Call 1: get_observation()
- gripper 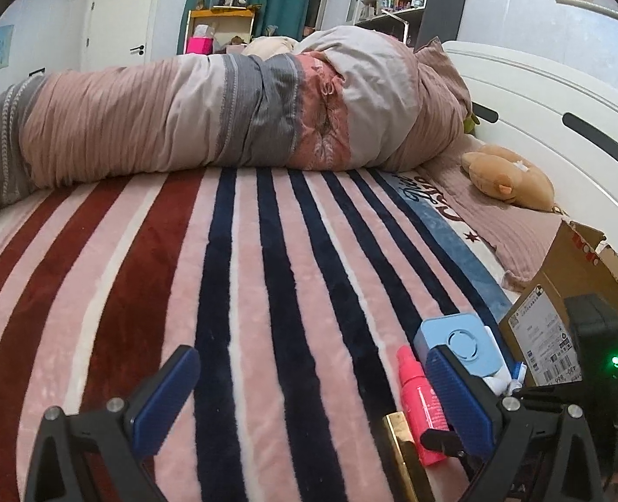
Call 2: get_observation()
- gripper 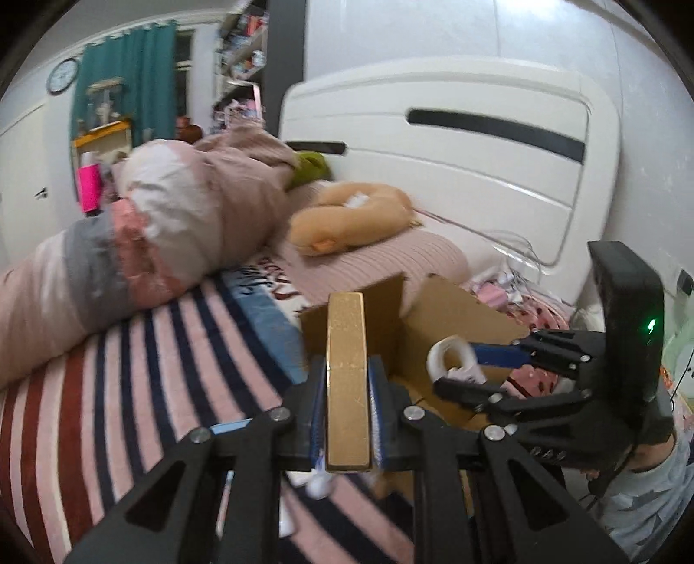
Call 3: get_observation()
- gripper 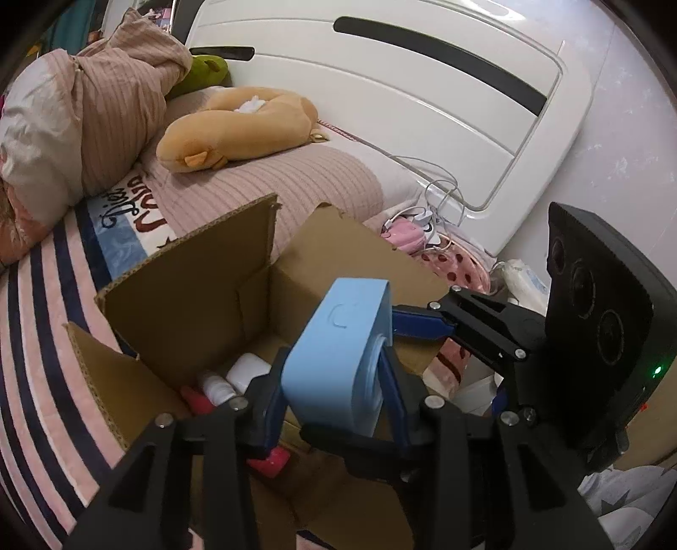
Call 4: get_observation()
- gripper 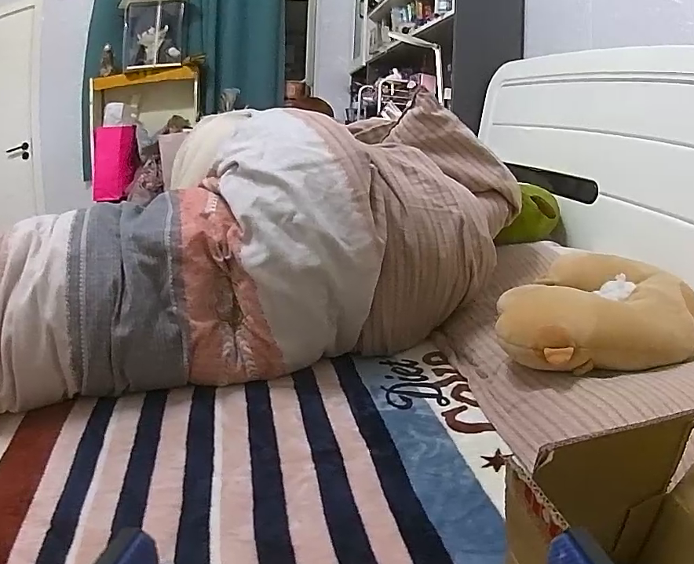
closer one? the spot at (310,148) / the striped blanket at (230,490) The striped blanket at (230,490)
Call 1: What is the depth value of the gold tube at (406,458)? 15.0 cm
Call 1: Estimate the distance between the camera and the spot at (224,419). 16.4 cm
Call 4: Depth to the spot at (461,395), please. 60.6 cm
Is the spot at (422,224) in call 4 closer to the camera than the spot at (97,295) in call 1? No
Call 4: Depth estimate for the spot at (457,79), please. 144.4 cm
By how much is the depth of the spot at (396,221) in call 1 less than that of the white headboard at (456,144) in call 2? 13.5 cm
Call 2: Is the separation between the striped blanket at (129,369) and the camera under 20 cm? No
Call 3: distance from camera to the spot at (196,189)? 32.4 cm
